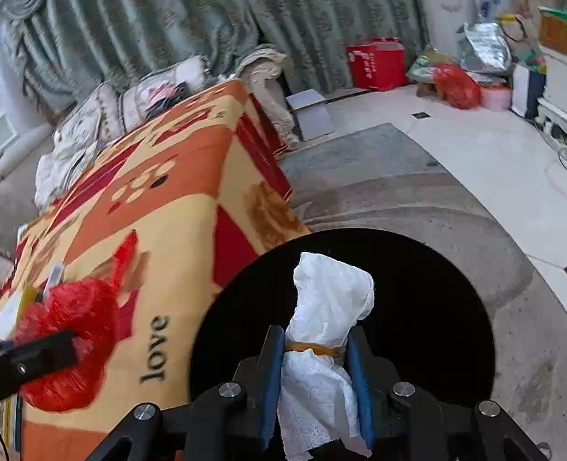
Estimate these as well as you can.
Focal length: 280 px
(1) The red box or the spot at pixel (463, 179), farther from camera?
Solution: The red box.
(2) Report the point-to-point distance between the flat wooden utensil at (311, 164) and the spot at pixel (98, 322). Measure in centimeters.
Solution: I can't spot any flat wooden utensil.
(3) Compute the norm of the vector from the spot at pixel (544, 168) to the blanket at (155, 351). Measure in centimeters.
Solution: Around 135.9 cm.
